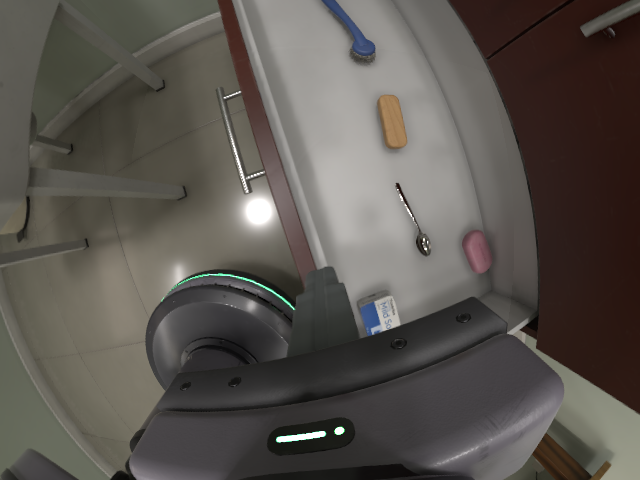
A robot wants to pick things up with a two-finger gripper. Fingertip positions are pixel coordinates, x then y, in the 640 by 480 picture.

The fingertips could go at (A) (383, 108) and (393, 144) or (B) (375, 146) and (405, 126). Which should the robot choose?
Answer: B

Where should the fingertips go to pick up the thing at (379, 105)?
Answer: [[369, 126], [406, 125]]

